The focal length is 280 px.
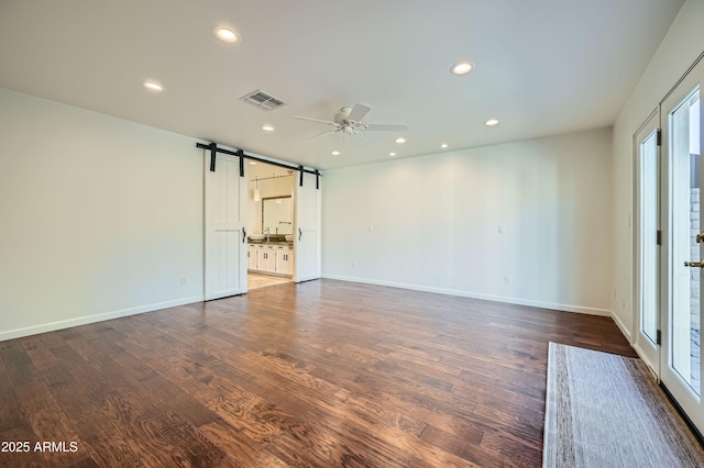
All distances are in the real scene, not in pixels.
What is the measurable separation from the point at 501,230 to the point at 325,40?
13.1 ft

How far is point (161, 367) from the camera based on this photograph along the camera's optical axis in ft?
7.98

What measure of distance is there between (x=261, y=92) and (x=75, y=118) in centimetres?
241

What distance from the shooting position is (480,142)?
4.62 metres

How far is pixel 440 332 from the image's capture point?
10.8 feet

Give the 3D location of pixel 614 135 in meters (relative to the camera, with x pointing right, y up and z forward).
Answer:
(3.49, 1.31, 3.75)

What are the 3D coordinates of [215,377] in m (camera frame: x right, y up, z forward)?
(-1.11, -1.16, 2.28)

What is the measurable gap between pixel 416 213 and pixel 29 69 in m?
5.31

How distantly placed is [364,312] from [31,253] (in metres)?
3.97

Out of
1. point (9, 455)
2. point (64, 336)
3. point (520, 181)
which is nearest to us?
point (9, 455)

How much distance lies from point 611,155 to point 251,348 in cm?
523

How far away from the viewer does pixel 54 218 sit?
325cm

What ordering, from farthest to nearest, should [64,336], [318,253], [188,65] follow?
[318,253] > [64,336] > [188,65]

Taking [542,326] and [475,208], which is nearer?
[542,326]

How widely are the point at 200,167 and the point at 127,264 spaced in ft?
5.86

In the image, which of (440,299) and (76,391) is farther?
(440,299)

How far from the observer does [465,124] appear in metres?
3.82

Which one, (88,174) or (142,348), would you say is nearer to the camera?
(142,348)

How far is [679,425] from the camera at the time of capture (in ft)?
5.66

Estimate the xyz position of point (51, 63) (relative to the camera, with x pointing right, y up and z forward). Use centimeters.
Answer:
(-262, 149, 245)

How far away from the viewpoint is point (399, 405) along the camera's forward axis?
1920 mm

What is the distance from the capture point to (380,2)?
177cm

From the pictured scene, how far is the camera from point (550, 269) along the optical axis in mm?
4324
